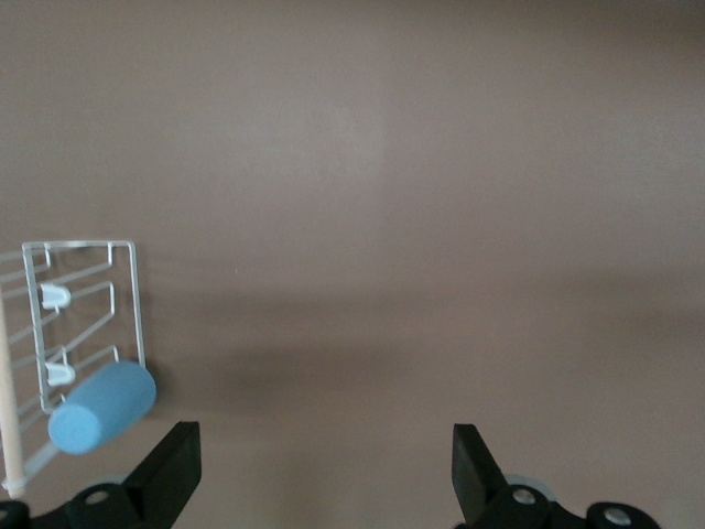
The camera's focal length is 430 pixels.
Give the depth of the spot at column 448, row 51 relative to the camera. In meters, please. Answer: approximately 0.561 m
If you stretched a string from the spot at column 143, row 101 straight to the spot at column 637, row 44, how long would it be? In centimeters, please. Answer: approximately 66.7 cm
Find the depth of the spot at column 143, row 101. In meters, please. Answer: approximately 0.533 m
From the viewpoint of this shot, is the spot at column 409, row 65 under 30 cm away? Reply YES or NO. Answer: NO
